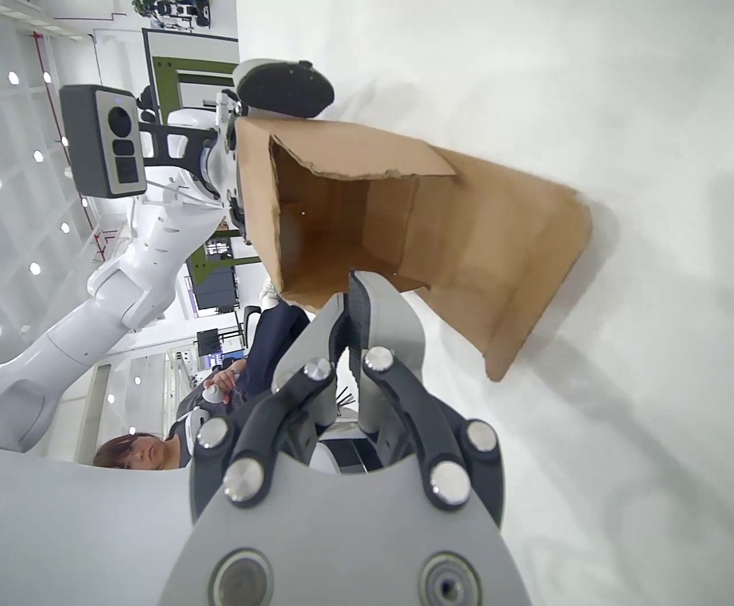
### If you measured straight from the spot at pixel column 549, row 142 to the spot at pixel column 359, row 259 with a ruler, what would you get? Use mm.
Approximately 115 mm.

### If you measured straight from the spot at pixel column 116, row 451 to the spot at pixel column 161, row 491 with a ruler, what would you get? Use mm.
Approximately 712 mm.

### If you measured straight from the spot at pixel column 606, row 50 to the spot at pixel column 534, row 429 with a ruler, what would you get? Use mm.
Approximately 137 mm.

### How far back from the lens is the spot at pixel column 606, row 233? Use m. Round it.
It's 0.08 m away.

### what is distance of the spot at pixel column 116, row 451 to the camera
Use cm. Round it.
Its depth is about 80 cm.

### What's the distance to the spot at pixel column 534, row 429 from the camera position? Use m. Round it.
I'd say 0.11 m.

